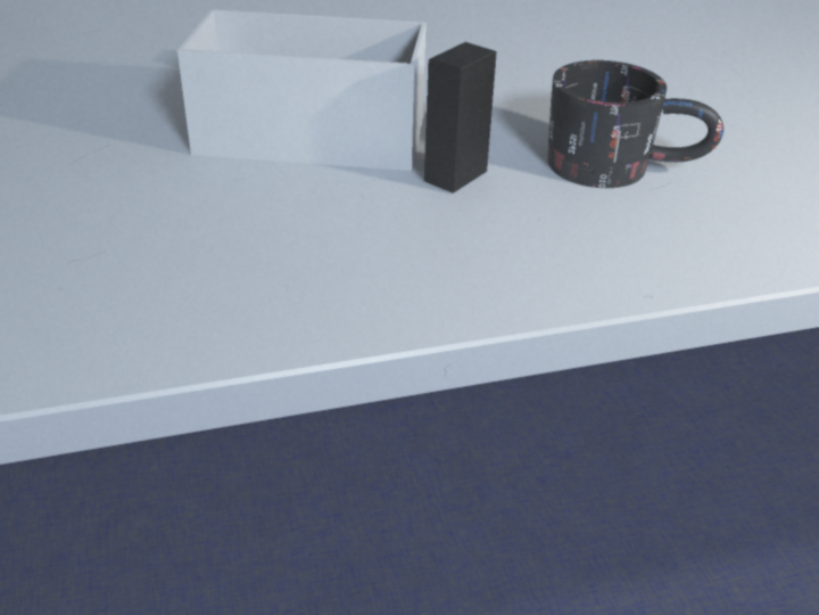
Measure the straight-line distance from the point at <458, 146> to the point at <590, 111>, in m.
0.083 m.
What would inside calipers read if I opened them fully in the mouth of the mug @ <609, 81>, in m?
0.062 m.
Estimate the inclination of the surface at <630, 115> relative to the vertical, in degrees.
2 deg.
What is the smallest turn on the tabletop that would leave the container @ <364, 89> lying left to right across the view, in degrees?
6 deg.
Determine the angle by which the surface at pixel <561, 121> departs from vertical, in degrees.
3 deg.
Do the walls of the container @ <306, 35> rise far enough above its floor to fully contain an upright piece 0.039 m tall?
Yes.
